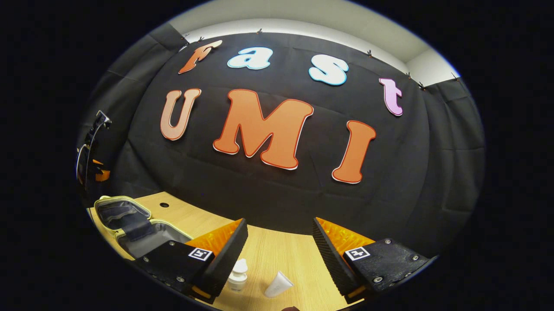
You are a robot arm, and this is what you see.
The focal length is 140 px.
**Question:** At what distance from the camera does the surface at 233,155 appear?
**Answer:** 53.0 centimetres.

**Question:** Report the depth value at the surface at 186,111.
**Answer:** 50.7 centimetres.

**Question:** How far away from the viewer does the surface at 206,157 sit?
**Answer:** 53.6 centimetres.

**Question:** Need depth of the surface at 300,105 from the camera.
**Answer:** 50.0 centimetres.

